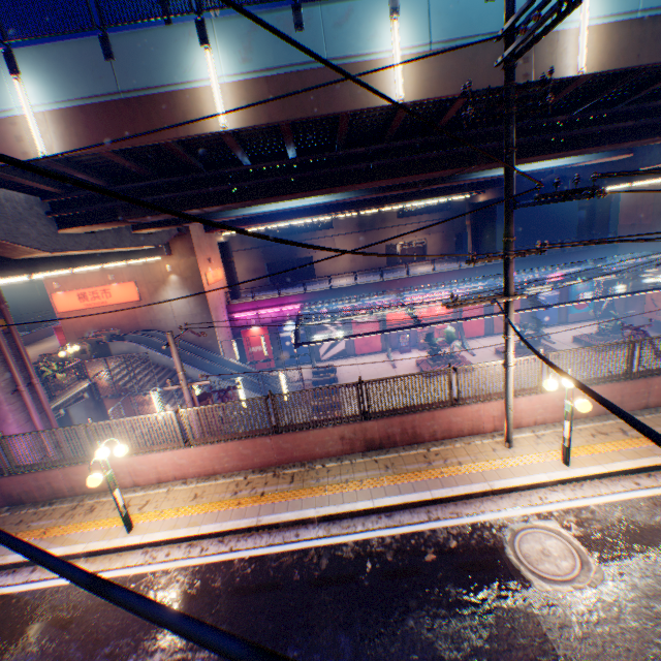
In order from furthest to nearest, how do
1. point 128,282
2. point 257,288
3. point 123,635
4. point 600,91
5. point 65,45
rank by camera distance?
point 257,288 → point 128,282 → point 600,91 → point 65,45 → point 123,635

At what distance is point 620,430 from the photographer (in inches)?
350

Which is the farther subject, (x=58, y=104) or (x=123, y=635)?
(x=58, y=104)

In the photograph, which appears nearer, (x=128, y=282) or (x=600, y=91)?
(x=600, y=91)

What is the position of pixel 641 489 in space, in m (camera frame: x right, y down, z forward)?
(6.89, 3.51, 7.31)

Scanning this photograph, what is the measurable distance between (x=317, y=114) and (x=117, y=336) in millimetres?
23304

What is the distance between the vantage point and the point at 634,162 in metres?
18.0

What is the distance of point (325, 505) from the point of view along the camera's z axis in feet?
26.0

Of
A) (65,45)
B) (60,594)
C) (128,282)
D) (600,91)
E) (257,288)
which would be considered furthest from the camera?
(257,288)

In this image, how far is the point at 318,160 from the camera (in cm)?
1266

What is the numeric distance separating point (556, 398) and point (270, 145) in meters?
12.3

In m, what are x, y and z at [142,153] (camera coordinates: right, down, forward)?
(-6.12, -5.75, 10.73)

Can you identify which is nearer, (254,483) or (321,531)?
(321,531)

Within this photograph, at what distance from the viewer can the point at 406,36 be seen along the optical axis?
877 cm

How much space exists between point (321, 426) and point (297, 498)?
1.89m

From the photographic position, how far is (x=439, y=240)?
167 ft

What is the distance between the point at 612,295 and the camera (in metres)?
18.5

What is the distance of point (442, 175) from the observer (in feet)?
46.2

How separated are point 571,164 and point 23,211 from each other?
2555 centimetres

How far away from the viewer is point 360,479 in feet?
28.0

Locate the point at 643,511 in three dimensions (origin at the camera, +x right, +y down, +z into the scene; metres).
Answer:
(6.45, 3.73, 6.80)

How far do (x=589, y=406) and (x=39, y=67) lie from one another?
51.5ft

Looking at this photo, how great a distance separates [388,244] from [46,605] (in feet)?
164
